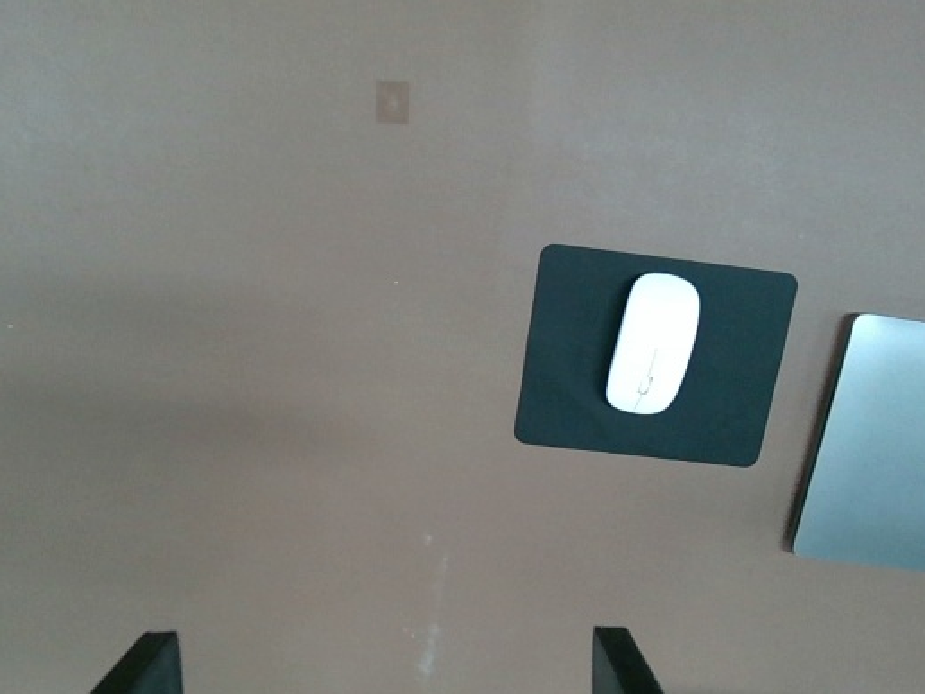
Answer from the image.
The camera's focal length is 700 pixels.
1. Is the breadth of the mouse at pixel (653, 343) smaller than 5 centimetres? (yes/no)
No.
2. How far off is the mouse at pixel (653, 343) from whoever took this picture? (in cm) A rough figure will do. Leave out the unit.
54
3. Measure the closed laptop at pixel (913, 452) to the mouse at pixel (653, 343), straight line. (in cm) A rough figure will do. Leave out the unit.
25
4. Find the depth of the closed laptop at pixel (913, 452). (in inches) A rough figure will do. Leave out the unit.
23
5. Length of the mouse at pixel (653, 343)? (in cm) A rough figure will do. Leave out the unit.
11
